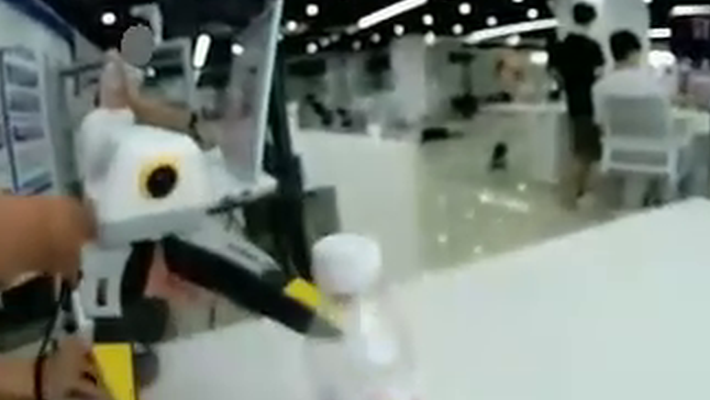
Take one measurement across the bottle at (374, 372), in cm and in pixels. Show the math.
Real size ~ 5.1 cm
Endpoints: (315, 386), (414, 364)
Size in the image = sqrt((414 - 315)**2 + (386 - 364)**2) = 101 px
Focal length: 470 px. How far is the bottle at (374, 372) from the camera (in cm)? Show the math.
Distance = focal length * real size / size in the image = 470 * 5.1 / 101 = 23.7 cm
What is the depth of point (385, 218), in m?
2.07
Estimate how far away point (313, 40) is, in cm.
450.7
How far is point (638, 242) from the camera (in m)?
0.67
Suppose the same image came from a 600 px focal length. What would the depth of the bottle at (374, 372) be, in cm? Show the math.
Distance = focal length * real size / size in the image = 600 * 5.1 / 101 = 30.3 cm
